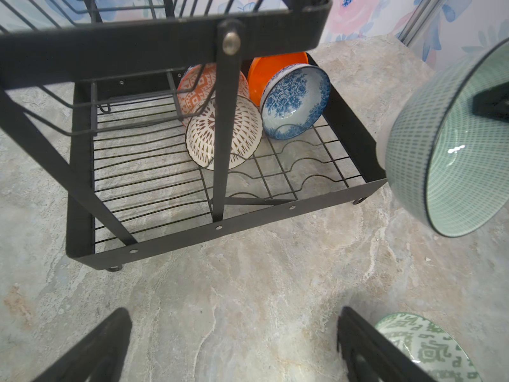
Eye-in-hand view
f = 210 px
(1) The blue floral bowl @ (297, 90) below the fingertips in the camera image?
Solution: No.
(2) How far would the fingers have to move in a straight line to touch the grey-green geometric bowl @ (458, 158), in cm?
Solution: About 21.3 cm.
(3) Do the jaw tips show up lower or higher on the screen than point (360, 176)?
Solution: Lower.
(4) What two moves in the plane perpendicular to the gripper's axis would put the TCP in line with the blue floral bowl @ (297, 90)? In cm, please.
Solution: Right: 11.5 cm, up: 7.3 cm.
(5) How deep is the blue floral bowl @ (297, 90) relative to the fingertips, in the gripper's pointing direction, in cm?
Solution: About 34.5 cm.
